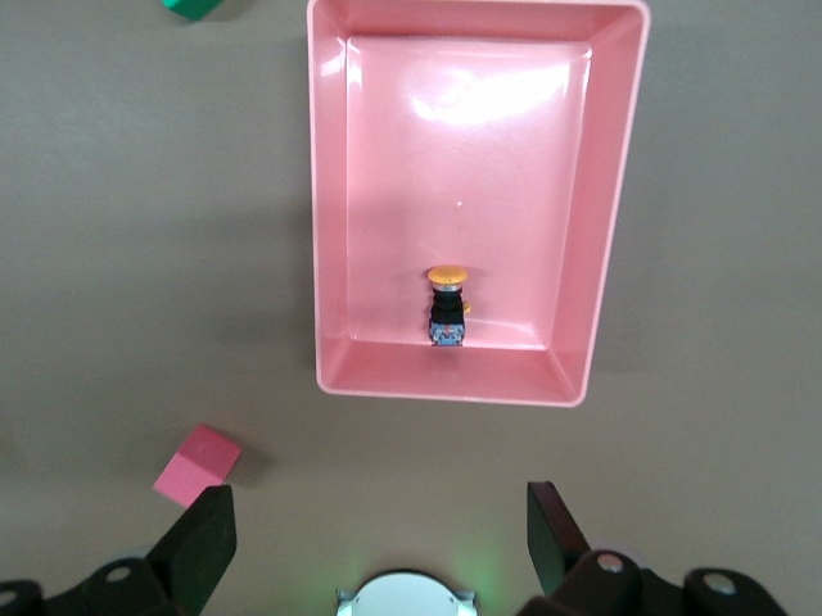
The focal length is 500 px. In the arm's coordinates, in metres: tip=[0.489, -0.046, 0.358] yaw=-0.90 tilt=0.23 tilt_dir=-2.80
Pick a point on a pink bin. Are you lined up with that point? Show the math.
Pink bin: pixel (472, 121)
Where the gripper would land: (425, 253)
Error right in the picture ≈ 0.044 m
Error up in the picture ≈ 0.126 m
Picture right, in the arm's axes = (cos(yaw), sin(yaw)) = (cos(-0.90), sin(-0.90)) = (0.622, -0.783)
Picture up, in the arm's axes = (-sin(yaw), cos(yaw)) = (0.783, 0.622)
Move = error right * picture right + error up * picture up = 0.044 * (0.622, -0.783) + 0.126 * (0.783, 0.622) = (0.126, 0.044) m
Target = tip + move = (0.489, -0.046) + (0.126, 0.044) = (0.615, -0.002) m
Length of the move = sqrt(0.126^2 + 0.044^2) = 0.133 m
Lined up (within 0.02 m)? 0.133 >= 0.02, so no
